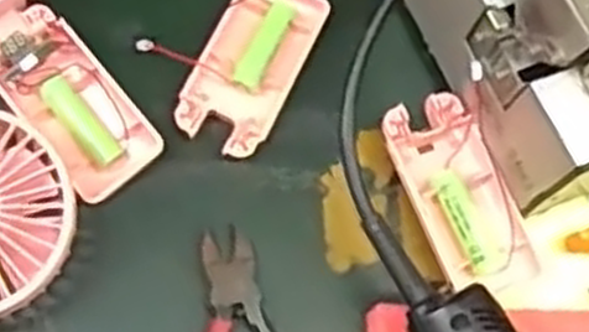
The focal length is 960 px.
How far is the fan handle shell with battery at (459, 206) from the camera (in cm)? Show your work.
Edges: (425, 102), (511, 287)
True size ~ 9.5 cm
Size in pixels = sqrt((511 - 425)**2 + (287 - 102)**2) = 204 px
Depth = focal length * true size / size in pixels = 960 * 9.5 / 204 = 44.7 cm
